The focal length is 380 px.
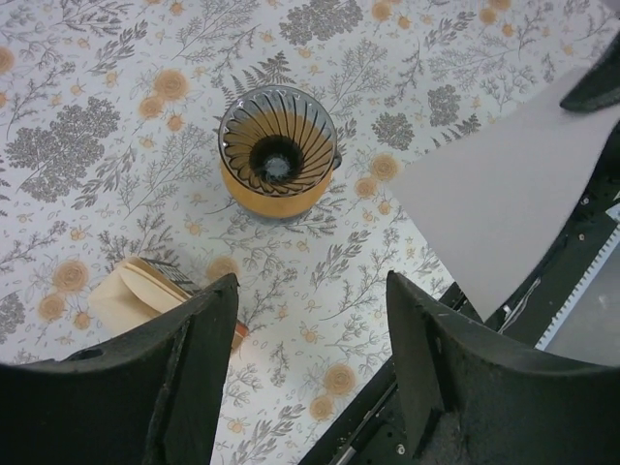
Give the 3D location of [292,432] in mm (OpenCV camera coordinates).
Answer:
(-29, 244, 463)

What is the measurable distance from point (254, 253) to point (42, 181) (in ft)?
0.922

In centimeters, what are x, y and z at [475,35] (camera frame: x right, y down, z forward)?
(25.1, -31.2, 59.2)

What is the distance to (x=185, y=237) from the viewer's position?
0.485m

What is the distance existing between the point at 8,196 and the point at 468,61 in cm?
66.5

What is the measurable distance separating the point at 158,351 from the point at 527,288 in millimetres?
561

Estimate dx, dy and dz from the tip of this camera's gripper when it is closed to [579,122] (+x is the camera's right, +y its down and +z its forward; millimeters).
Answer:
(122, -70, 22)

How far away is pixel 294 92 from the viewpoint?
0.363 m

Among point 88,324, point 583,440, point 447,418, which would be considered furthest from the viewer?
point 88,324

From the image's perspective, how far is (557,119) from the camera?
17.9 centimetres

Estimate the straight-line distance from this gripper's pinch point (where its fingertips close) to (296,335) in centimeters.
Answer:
35.2

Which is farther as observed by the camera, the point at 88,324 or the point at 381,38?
the point at 381,38

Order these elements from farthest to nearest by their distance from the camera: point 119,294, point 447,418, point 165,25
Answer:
point 165,25, point 119,294, point 447,418

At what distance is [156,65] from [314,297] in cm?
38.3

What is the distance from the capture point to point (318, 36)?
55.6 cm

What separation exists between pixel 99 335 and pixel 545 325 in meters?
0.582

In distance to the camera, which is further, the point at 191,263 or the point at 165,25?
the point at 165,25

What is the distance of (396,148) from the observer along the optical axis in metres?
0.543

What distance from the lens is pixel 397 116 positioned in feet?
1.807

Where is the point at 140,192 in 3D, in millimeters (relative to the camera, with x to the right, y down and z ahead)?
(-225, -53, 487)

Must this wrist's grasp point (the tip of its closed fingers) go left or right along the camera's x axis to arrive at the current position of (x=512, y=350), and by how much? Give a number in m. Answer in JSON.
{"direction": "right", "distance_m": 0.042}

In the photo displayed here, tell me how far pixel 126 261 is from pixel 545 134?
1.119 feet

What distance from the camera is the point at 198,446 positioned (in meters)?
0.099

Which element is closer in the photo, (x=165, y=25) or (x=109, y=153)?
(x=109, y=153)

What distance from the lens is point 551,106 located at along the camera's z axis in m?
0.185

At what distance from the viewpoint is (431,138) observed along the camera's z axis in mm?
553

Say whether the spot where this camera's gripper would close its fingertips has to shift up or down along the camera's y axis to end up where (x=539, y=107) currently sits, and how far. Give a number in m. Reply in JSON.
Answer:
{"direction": "up", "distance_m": 0.083}
